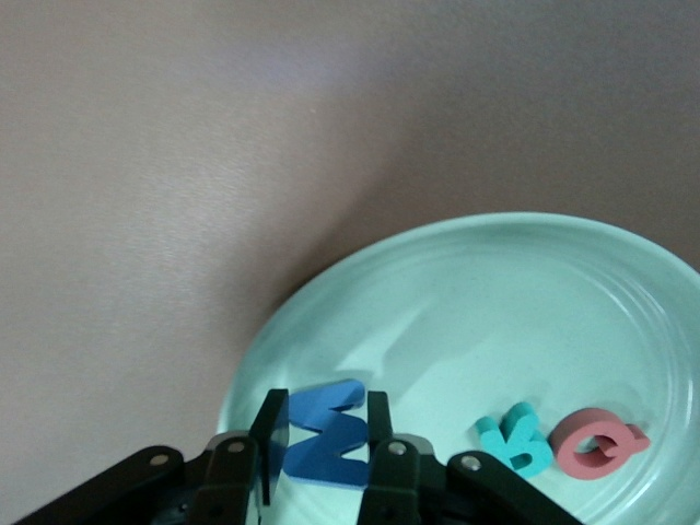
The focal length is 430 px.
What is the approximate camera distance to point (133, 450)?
0.626 ft

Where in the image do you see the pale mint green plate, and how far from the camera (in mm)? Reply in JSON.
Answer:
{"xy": [492, 317], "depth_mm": 166}

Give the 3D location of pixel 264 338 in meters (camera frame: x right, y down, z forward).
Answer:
(-0.029, 0.023, 0.140)

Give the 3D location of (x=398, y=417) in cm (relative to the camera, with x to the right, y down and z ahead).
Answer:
(1.9, 6.5, 18.2)

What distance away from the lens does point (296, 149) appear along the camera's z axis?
0.147m

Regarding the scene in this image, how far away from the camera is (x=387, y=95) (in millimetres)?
141

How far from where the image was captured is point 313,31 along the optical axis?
0.134 m

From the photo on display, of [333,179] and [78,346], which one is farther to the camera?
[78,346]

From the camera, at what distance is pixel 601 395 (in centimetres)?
17.9

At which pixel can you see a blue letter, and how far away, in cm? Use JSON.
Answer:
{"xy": [326, 440], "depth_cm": 14.5}

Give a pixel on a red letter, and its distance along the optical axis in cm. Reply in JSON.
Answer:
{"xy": [596, 442], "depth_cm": 18.5}

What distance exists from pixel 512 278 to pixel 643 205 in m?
0.055

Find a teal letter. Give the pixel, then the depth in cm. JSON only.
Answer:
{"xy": [515, 440], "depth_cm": 17.9}

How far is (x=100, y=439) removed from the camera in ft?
0.618

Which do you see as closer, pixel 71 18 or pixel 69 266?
pixel 71 18

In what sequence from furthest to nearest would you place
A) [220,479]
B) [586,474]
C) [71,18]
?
[586,474] → [71,18] → [220,479]

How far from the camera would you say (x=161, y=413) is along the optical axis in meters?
0.184

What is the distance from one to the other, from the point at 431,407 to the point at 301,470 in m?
0.066

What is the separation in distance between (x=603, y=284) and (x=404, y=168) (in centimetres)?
8.5

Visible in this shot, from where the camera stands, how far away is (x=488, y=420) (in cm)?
18.1

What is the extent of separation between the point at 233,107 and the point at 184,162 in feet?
0.085
